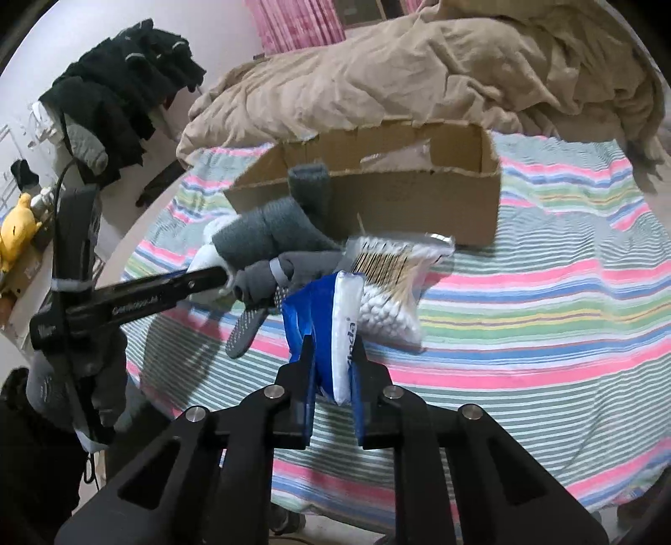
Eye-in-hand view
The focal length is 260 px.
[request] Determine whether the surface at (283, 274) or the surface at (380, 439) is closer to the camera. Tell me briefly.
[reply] The surface at (380, 439), I think.
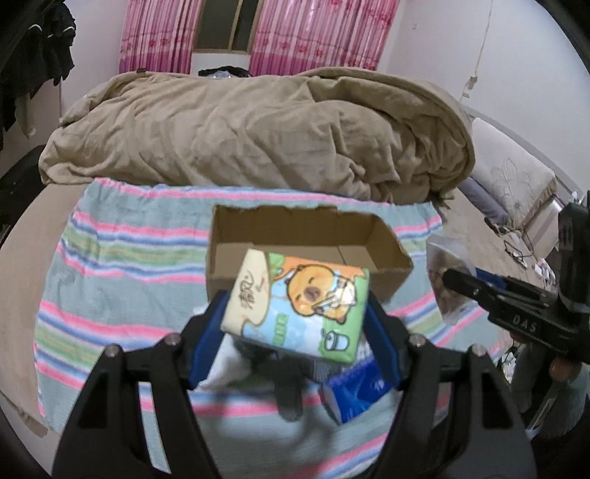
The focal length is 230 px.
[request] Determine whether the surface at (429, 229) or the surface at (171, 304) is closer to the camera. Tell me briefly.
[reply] The surface at (171, 304), I think.
